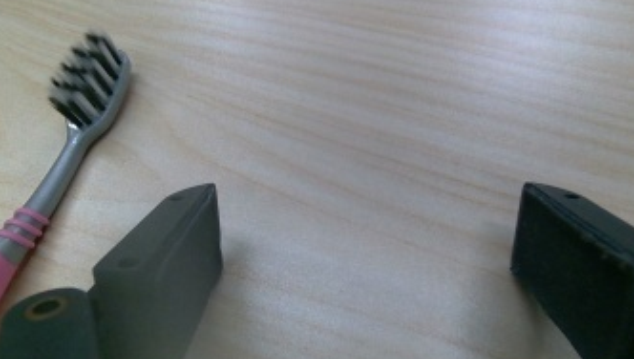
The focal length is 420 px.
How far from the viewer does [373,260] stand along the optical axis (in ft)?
0.350

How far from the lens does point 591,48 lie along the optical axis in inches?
5.54

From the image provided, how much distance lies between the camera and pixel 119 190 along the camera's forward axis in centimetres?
12.0

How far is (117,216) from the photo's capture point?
0.115 metres

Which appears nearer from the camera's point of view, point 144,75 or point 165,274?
point 165,274

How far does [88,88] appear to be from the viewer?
0.395 ft

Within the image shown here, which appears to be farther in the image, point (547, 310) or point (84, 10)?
point (84, 10)

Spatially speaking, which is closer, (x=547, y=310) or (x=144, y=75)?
(x=547, y=310)

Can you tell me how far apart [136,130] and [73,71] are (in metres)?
0.023

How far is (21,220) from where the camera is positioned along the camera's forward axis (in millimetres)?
110

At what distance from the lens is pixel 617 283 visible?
0.062m

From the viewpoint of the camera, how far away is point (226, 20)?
0.154 m

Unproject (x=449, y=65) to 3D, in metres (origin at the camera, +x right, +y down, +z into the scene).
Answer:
(0.045, -0.038, 0.139)

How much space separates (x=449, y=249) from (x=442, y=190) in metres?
0.018

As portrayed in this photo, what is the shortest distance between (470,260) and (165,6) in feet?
0.461

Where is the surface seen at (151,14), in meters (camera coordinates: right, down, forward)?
(-0.061, -0.062, 0.157)
